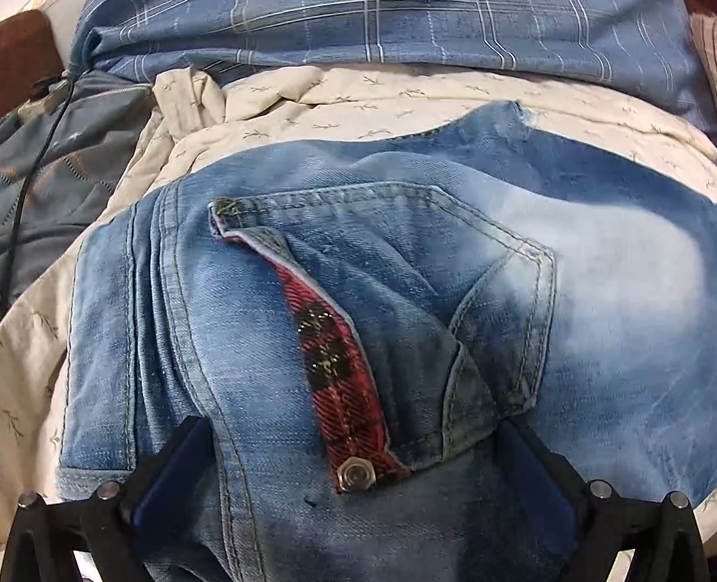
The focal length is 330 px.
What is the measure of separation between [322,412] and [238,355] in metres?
0.03

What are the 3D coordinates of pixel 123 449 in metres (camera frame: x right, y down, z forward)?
(-0.077, 0.049, 0.079)

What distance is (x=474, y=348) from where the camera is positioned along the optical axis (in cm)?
10.1

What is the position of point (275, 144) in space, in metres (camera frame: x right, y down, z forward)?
(-0.040, -0.073, 0.149)

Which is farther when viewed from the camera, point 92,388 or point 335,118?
point 335,118

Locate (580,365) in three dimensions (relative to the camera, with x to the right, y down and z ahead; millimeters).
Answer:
(81, 25, 99)

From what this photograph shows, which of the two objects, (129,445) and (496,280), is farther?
(496,280)

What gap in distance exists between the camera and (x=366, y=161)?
0.15 m

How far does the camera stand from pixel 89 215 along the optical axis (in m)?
0.22

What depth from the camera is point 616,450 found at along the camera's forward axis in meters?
0.08

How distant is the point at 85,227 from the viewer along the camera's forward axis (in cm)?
21.8

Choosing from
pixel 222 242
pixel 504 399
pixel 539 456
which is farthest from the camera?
pixel 222 242

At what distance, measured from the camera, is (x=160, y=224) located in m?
0.12

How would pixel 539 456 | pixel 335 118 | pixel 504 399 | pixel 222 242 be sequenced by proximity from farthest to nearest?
pixel 335 118
pixel 222 242
pixel 504 399
pixel 539 456

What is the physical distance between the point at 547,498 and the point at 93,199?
371 millimetres

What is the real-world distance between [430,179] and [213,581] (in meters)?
0.18

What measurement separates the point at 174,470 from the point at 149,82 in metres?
0.46

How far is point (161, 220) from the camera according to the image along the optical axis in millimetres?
123

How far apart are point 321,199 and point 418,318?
6.5cm

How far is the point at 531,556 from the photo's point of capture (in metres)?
0.06

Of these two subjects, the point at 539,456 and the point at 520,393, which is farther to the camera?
the point at 520,393

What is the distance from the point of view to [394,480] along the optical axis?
0.07m

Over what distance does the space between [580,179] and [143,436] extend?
242mm
